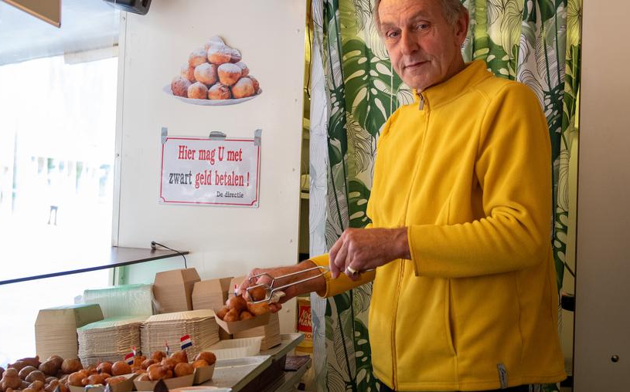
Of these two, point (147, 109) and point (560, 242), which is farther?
point (147, 109)

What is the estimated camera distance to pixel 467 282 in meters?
1.53

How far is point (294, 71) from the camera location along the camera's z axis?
3.02 meters

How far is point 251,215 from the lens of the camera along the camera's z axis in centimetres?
307

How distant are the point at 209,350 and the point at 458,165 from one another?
3.59 feet

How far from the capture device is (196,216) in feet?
10.3

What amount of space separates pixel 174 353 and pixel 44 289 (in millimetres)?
1125

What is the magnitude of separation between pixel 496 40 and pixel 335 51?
0.70m

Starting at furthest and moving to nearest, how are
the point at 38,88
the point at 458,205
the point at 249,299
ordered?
the point at 38,88 > the point at 249,299 > the point at 458,205

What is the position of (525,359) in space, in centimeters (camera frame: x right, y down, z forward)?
(50, 39, 154)

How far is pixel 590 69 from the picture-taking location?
267cm

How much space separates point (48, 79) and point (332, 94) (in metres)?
1.16

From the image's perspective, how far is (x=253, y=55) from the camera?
10.1ft

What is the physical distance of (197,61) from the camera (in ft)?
10.3

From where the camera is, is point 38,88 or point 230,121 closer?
point 38,88

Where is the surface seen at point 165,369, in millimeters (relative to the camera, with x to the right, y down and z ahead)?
(-390, 453, 1728)

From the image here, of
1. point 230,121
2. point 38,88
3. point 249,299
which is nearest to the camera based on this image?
point 249,299

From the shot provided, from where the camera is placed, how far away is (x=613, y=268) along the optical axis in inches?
104

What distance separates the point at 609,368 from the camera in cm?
266

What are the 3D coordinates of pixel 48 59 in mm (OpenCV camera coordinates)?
(-1010, -517, 2491)

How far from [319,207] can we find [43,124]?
3.84 feet

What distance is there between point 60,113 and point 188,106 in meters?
0.62

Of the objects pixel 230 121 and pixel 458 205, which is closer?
pixel 458 205
